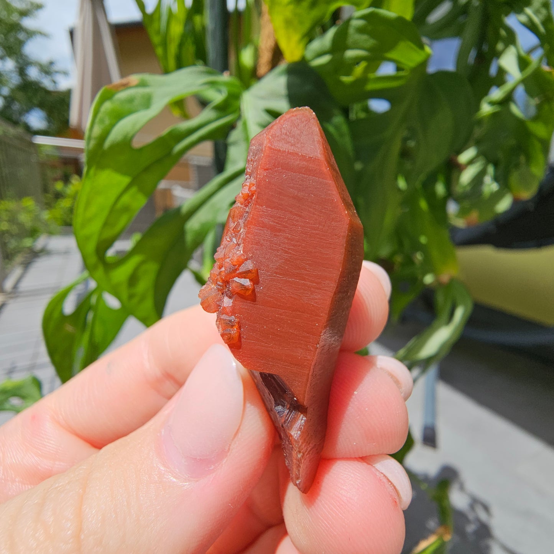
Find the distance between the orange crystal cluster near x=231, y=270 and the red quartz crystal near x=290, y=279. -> I'd say 0.8 centimetres.
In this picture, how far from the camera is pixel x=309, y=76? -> That's 9.8 centimetres.
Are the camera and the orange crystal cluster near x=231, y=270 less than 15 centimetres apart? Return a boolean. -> True
